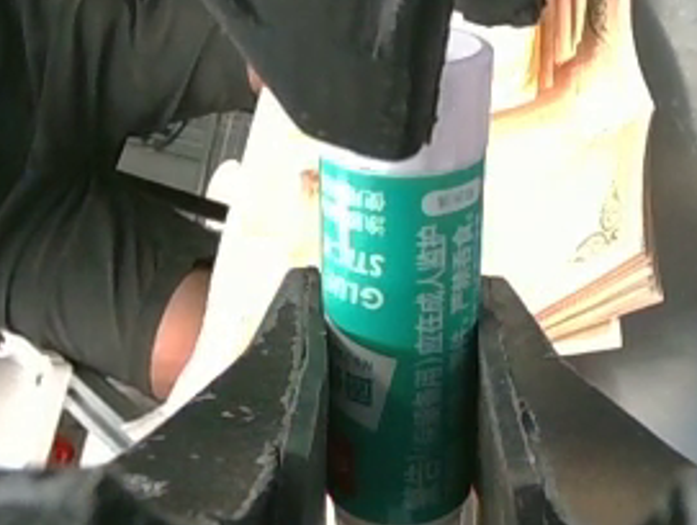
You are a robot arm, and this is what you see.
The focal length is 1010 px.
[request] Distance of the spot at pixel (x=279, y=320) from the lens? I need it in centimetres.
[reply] 12.2 cm
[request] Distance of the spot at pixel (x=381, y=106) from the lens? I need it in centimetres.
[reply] 8.9 cm
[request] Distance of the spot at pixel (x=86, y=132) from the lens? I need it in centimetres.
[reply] 95.9 cm
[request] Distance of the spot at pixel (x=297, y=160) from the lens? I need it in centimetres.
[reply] 64.3 cm
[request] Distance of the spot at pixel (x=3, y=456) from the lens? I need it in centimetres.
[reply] 88.6 cm
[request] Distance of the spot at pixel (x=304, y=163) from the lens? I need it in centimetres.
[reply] 63.5 cm
